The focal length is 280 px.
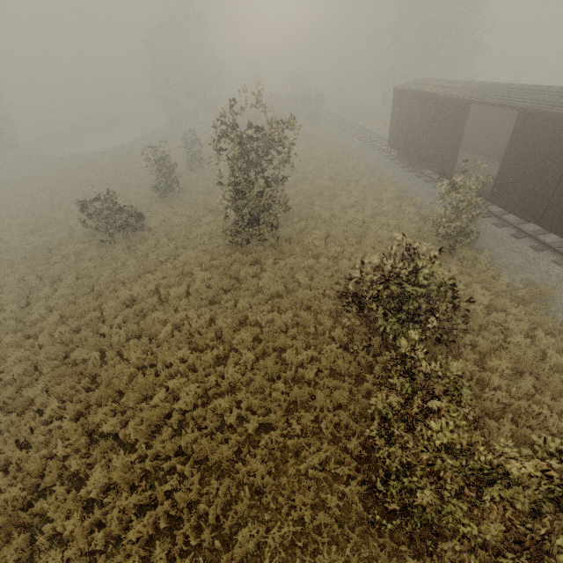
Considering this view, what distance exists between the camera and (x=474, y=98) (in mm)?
12438

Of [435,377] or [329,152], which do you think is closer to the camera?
[435,377]

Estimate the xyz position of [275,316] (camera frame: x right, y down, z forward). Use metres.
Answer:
(-0.22, 1.33, 10.79)

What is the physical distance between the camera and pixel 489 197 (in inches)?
494

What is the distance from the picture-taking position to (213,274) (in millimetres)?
13109

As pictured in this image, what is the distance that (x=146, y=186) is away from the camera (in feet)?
81.3

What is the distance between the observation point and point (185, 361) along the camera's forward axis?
9.77 meters

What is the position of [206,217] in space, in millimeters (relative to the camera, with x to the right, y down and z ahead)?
(-4630, -3926, 17328)

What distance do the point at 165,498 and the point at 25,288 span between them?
1351 centimetres

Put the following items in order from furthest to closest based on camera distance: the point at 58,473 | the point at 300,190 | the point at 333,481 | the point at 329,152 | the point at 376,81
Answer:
1. the point at 376,81
2. the point at 329,152
3. the point at 300,190
4. the point at 58,473
5. the point at 333,481

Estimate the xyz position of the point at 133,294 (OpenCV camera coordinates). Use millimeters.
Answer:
(-6903, 594, 13109)

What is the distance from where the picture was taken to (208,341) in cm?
1018

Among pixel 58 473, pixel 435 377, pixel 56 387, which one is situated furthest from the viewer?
pixel 56 387

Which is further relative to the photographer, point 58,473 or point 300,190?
point 300,190

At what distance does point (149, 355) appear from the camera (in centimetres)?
984

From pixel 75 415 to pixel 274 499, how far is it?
6471mm

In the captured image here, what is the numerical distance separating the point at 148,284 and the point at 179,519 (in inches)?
364

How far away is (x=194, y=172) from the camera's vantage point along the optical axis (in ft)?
87.0

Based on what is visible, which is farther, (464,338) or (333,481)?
(464,338)

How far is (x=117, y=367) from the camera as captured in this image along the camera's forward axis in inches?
375
